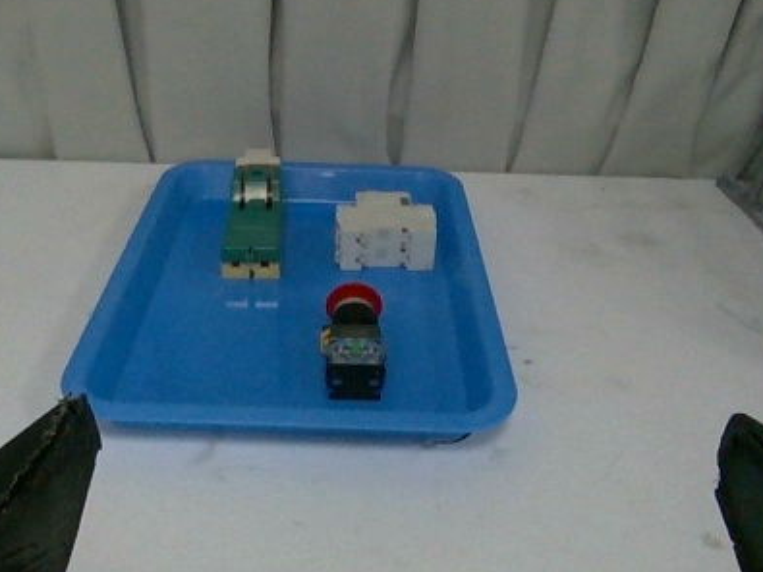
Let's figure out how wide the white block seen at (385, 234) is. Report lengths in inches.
It's about 3.0 inches across.
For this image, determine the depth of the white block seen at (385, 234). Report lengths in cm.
Maybe 59.1 centimetres.
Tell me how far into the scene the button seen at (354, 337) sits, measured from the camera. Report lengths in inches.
18.8 inches.
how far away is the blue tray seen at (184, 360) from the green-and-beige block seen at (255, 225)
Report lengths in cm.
I'd say 13.8 centimetres.
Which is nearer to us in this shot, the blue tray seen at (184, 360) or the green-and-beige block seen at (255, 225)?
Should be the blue tray.
